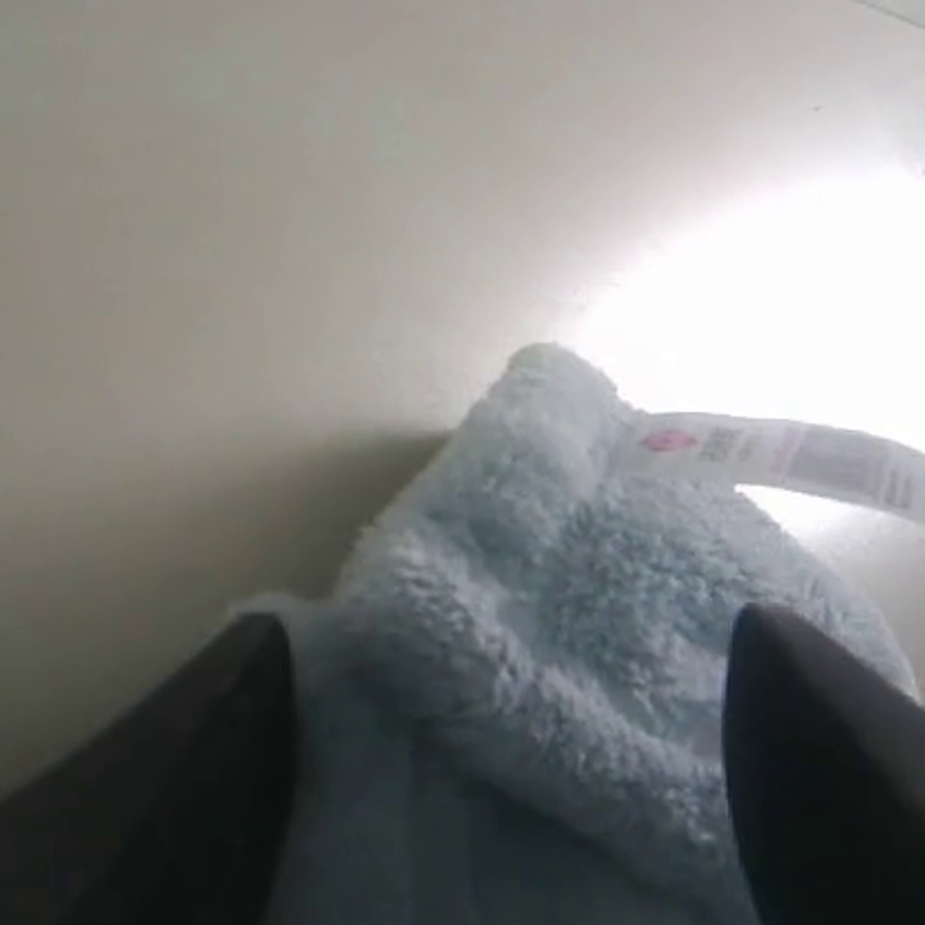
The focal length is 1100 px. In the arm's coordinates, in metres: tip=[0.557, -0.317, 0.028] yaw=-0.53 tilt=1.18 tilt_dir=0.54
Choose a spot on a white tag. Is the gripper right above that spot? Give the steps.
White tag: pixel (785, 455)
Going straight down, the gripper lands at: (500, 745)
Error right in the picture ≈ 0.040 m
Error up in the picture ≈ 0.050 m
Picture right, in the arm's axes = (cos(yaw), sin(yaw)) = (cos(-0.53), sin(-0.53)) = (0.863, -0.506)
Picture up, in the arm's axes = (-sin(yaw), cos(yaw)) = (0.506, 0.863)
Move = error right × picture right + error up × picture up = 0.040 × (0.863, -0.506) + 0.050 × (0.506, 0.863) = (0.060, 0.023) m
Target = tip + move = (0.557, -0.317) + (0.060, 0.023) = (0.617, -0.294) m
Distance to move = √(0.060² + 0.023²) = 0.064 m
Lined up (within 0.02 m)? 0.064 ≥ 0.02, so no
